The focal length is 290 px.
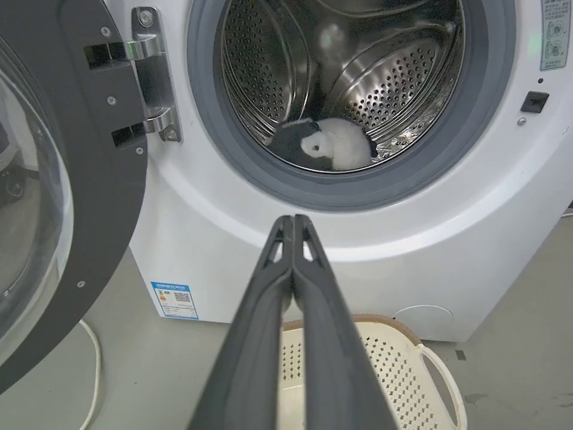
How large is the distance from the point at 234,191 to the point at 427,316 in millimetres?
397

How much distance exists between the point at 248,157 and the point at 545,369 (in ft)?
2.27

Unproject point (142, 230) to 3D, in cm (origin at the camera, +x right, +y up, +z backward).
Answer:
(-21.6, -2.3, -44.2)

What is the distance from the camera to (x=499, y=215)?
1.181 feet

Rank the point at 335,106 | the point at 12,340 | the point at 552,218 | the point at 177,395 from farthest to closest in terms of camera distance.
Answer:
the point at 335,106
the point at 177,395
the point at 552,218
the point at 12,340

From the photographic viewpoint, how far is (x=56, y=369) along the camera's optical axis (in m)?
0.54

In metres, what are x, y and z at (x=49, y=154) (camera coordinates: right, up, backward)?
(-0.197, 0.050, -0.241)

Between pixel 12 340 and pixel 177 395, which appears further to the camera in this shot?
pixel 177 395

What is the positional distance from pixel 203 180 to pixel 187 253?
0.438 ft

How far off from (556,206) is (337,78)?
48.1 cm

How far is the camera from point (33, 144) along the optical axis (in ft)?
0.77

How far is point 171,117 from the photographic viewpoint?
342 mm

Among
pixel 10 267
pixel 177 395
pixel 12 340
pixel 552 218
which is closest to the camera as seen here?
pixel 12 340

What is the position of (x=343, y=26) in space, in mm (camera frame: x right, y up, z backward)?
(115, 387, -576)

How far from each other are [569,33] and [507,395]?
577 mm

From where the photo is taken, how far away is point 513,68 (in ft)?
0.91

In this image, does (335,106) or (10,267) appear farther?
(335,106)

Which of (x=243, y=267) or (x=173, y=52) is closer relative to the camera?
(x=173, y=52)

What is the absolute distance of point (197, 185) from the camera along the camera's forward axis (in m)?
0.41

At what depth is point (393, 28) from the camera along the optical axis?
1.874 feet

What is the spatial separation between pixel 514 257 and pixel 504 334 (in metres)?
0.30

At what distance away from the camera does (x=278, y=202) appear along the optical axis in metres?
0.41

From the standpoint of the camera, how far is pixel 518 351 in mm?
565
